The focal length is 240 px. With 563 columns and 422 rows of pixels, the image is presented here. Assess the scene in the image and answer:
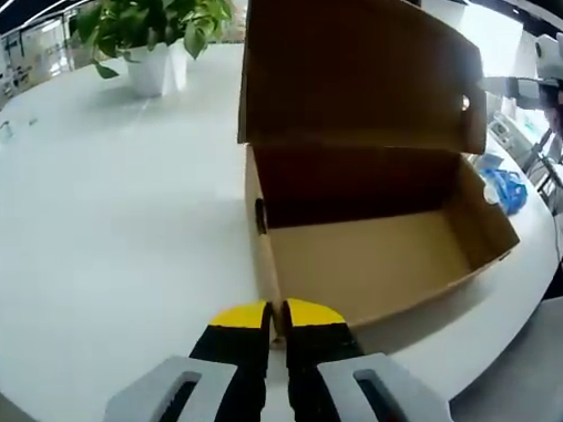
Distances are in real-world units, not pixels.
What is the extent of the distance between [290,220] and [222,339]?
0.565 feet

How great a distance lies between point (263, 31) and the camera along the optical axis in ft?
0.482

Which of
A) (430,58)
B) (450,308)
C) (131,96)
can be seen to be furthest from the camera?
(131,96)

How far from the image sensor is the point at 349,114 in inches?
7.88

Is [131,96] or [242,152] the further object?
[131,96]

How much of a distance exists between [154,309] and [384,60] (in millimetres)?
315

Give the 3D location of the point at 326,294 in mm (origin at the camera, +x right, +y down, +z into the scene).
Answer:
(40, 75, 198)

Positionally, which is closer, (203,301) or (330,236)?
(203,301)

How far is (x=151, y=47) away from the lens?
12.03 inches

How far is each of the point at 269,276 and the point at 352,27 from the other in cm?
20.9

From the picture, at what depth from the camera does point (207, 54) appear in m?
0.669

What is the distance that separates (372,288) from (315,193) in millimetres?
113

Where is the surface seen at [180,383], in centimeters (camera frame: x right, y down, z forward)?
(-2.9, 5.2, 5.0)

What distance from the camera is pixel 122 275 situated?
0.622 feet

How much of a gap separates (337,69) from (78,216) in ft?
1.124

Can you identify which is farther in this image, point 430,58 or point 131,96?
point 131,96

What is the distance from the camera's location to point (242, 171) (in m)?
0.303

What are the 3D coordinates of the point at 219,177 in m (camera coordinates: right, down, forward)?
(-0.078, -0.042, 0.289)

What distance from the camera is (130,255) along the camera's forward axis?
0.205m

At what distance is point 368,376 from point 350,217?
20.7 cm

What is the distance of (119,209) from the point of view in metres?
0.236

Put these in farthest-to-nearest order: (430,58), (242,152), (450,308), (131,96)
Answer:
1. (131,96)
2. (242,152)
3. (450,308)
4. (430,58)

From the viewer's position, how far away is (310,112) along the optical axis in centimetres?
19.4
